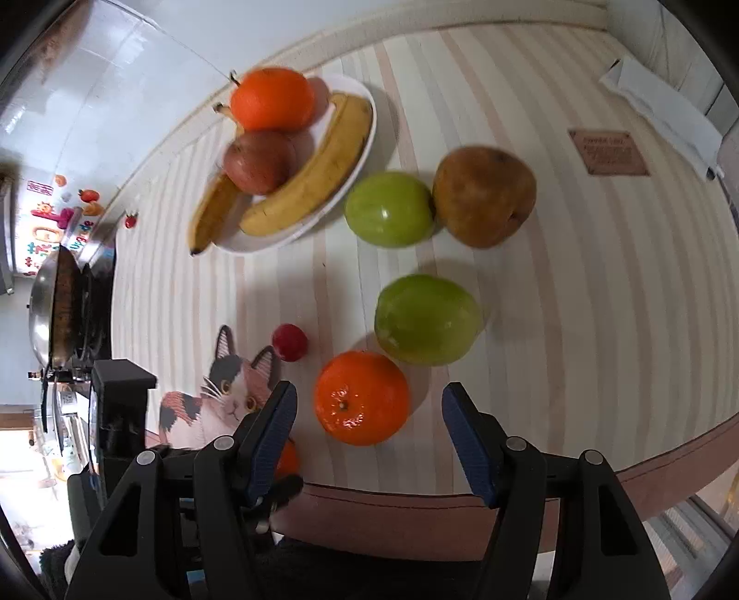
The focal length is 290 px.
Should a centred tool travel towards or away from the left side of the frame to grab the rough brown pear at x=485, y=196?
away from
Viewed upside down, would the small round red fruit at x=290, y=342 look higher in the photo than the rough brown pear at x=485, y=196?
yes
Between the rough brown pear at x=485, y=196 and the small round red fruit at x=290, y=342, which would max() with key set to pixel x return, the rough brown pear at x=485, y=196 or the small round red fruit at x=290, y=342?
the rough brown pear
